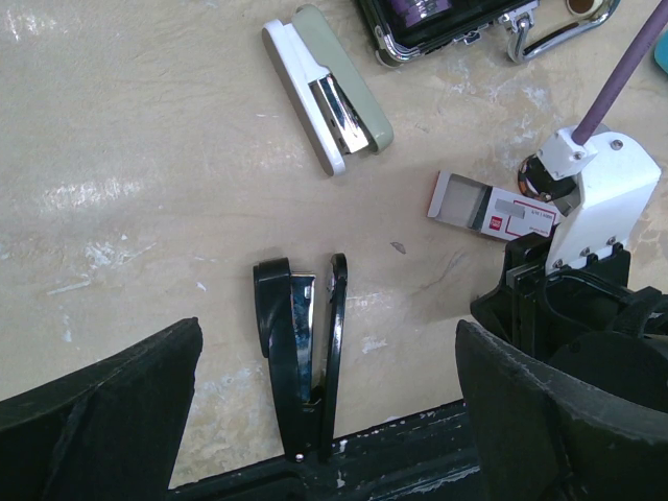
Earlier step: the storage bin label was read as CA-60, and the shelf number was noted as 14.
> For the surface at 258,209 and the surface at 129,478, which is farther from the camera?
the surface at 258,209
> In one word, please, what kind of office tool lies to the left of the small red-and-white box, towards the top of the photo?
Stapler
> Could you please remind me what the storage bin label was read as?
CA-60
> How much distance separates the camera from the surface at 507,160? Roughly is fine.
36 centimeters
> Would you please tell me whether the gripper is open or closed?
It is open
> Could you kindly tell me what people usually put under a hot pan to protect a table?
A trivet
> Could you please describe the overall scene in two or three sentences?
Two staplers, one black and one in white and grey-green, lie on a worn, pale, glossy surface beside a small red-and-white box. Part of a black case with metal fittings shows at the top, and a white and black device with a purple rod is on the right. Dark gripper fingers reach in from the lower corners.
